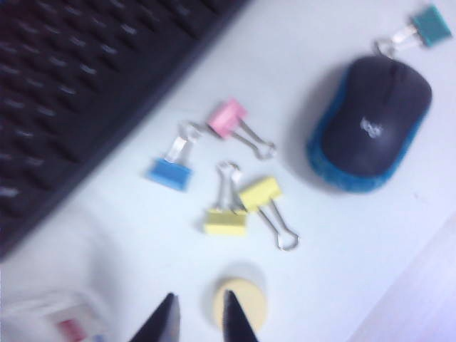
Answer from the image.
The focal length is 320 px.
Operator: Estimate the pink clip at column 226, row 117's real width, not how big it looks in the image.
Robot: 2.6 cm
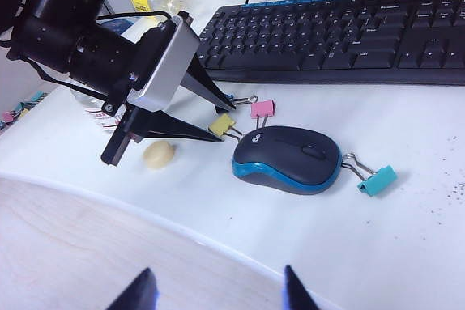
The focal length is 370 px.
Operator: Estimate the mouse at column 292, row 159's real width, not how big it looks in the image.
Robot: 5.6 cm
